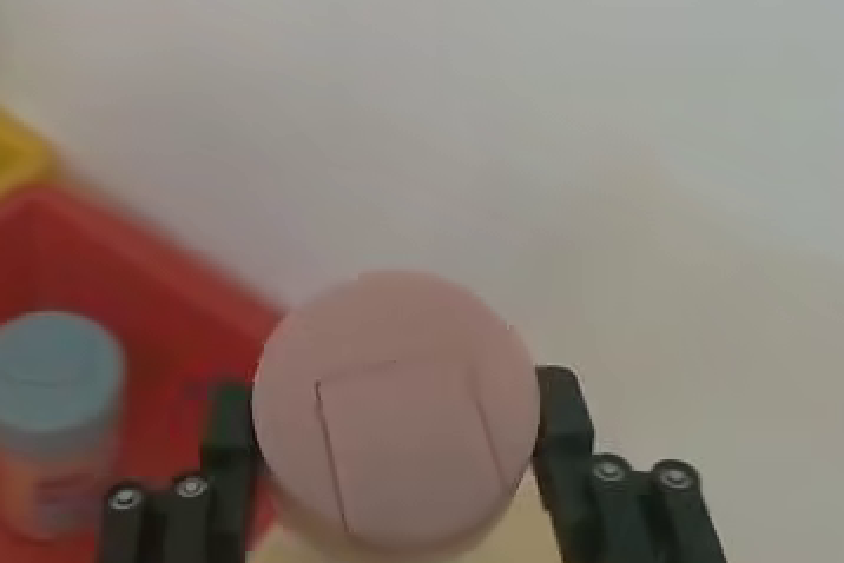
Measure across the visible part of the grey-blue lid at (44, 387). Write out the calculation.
True size ≈ 5.0 cm
Opposite edges: (44, 312), (44, 458)
Size in pixels = 458 - 312 = 146 px
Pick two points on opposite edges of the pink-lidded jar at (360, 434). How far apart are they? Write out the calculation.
True size ≈ 4.7 cm
Opposite edges: (258, 434), (536, 434)
Size in pixels = 536 - 258 = 278 px
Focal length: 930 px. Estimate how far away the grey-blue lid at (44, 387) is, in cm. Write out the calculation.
Depth = focal length · true size / size in pixels = 930 · 5.0 / 146 = 31.8 cm
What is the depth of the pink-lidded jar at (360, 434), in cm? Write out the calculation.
Depth = focal length · true size / size in pixels = 930 · 4.7 / 278 = 15.7 cm
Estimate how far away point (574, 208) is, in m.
0.272
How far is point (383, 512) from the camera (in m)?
0.152
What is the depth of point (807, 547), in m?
0.282
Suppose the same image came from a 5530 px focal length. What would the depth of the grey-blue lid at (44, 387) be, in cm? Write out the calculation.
Depth = focal length · true size / size in pixels = 5530 · 5.0 / 146 = 189.4 cm
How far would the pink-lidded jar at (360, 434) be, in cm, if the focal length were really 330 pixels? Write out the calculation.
Depth = focal length · true size / size in pixels = 330 · 4.7 / 278 = 5.6 cm
